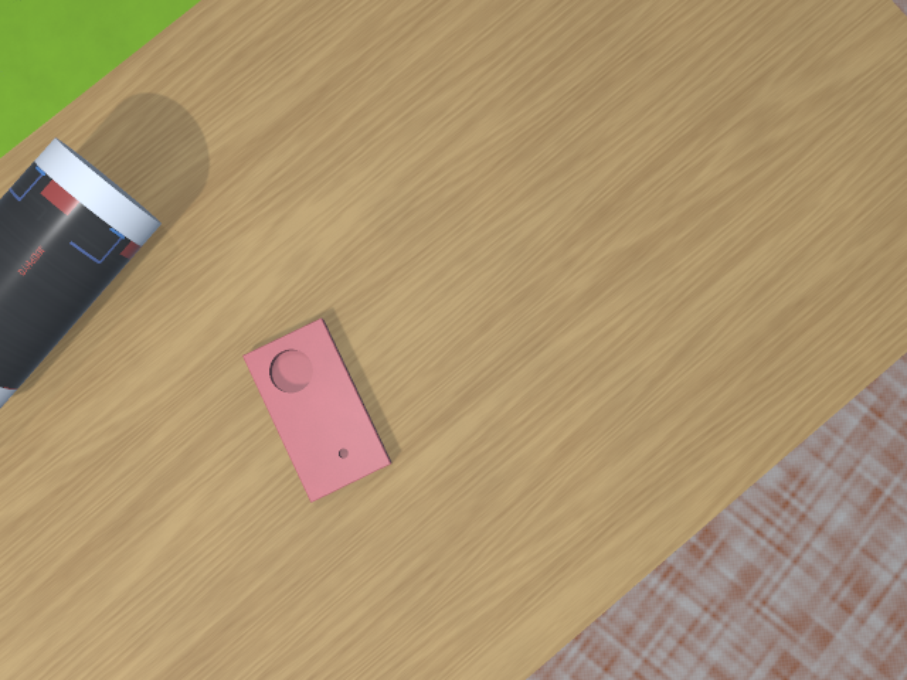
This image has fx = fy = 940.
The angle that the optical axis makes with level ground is 85°.
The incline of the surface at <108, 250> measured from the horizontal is 64°.
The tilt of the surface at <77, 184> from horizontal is 7°.
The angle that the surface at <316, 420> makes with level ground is 0°.
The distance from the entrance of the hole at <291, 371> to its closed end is 0.7 centimeters.
